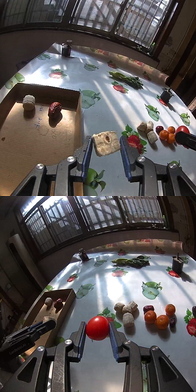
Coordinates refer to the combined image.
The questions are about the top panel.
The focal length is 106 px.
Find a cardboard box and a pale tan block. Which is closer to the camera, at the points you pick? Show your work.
Cardboard box: at (29, 126), depth ≈ 19.2 cm
Pale tan block: at (106, 143), depth ≈ 11.1 cm
Compare the depths: 11.1 < 19.2
Closer to the camera: pale tan block
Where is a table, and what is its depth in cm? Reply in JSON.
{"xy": [115, 101], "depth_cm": 36.8}
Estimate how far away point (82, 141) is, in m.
0.225
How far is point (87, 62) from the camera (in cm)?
55.8
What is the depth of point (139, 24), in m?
1.019
